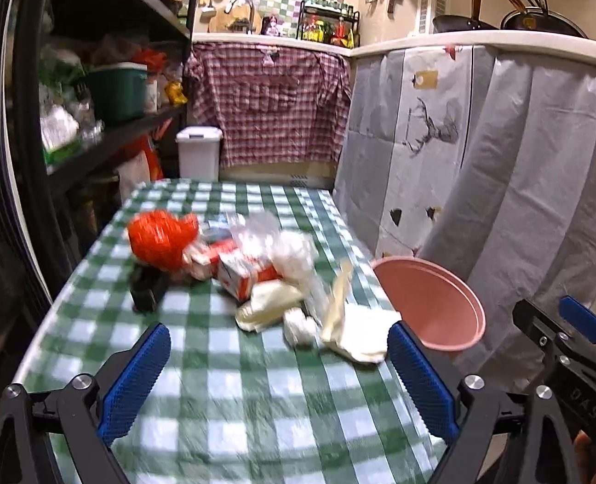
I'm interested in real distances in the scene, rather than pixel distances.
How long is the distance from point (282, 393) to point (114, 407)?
21.8cm

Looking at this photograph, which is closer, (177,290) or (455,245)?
(177,290)

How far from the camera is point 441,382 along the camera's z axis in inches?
2.80

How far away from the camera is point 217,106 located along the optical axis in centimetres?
119.7

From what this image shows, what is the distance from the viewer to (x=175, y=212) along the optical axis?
1.737 ft

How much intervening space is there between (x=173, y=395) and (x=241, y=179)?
1394mm

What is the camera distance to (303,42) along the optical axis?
115.3 centimetres

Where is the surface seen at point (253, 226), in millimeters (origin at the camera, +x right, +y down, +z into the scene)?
(-53, -18, 330)

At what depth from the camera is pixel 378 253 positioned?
40.00 inches

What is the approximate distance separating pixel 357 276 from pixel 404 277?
20.4 centimetres

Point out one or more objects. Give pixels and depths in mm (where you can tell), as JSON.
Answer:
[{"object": "orange net bag", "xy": [159, 239]}, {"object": "white lidded bin", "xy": [198, 152], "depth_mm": 1130}, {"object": "crumpled tissue", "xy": [297, 331], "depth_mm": 294}, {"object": "green checked table", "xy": [233, 405], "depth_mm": 227}, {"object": "grey curtain", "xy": [509, 175], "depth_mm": 462}]

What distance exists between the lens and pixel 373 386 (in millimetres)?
265

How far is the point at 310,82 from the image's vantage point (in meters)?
1.261

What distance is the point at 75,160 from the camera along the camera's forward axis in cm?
32.4

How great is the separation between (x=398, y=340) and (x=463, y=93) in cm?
71.5

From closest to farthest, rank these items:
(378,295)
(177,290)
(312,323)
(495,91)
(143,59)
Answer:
(312,323) → (177,290) → (378,295) → (495,91) → (143,59)

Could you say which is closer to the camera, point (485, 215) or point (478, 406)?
point (478, 406)

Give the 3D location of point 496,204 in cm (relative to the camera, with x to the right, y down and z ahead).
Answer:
(43.3, -8.2, 50.0)
